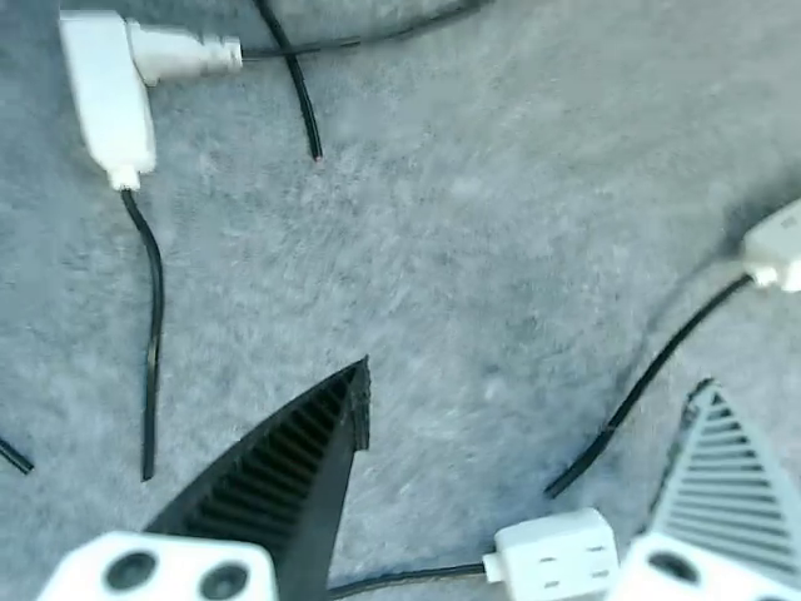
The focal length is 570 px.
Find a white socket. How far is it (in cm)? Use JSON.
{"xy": [557, 550], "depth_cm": 23.0}
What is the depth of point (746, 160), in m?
0.25
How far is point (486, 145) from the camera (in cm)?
25.1
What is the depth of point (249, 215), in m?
0.25
